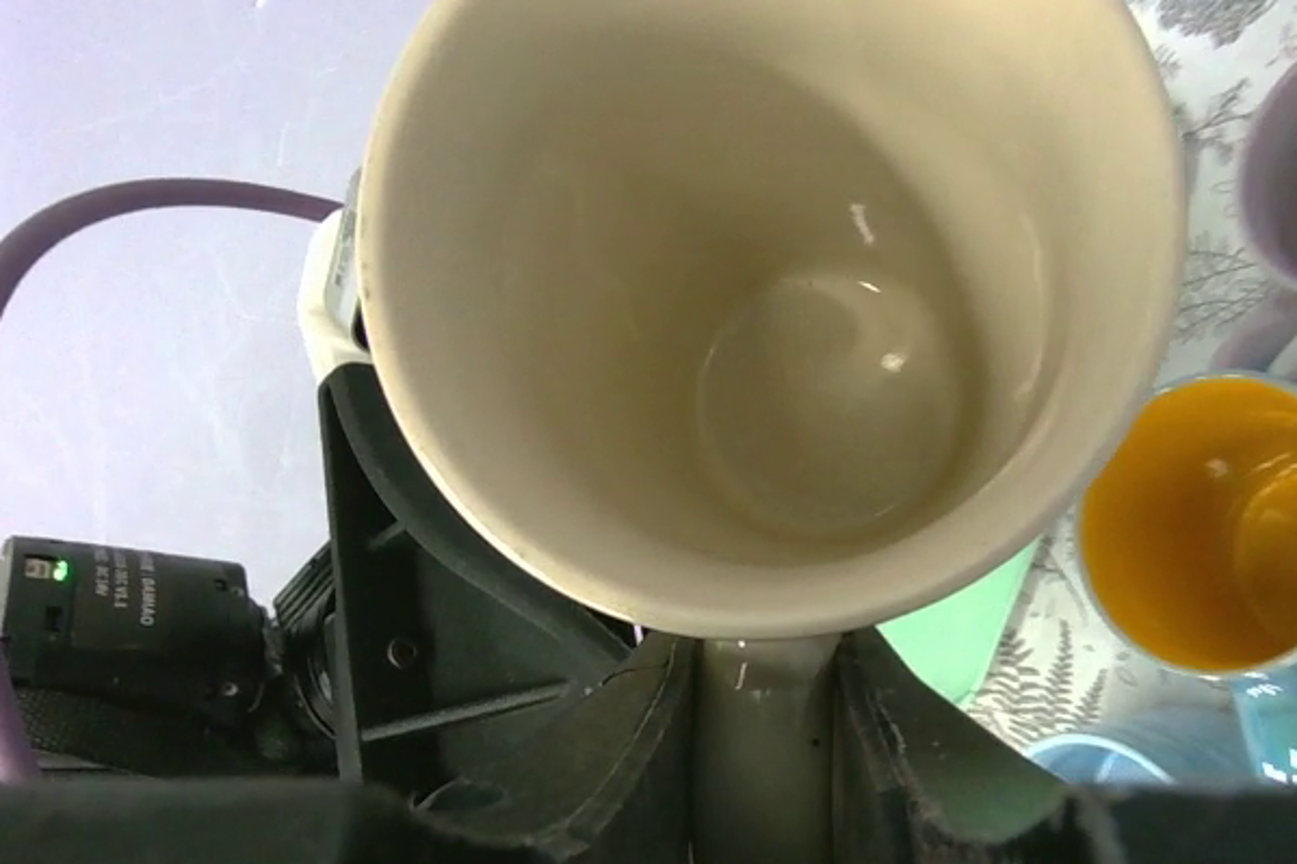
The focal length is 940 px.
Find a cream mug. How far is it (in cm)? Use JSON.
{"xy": [771, 219], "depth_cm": 14.9}
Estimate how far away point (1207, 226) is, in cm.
38.5
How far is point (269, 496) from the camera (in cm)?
66.8
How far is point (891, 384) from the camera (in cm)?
15.3
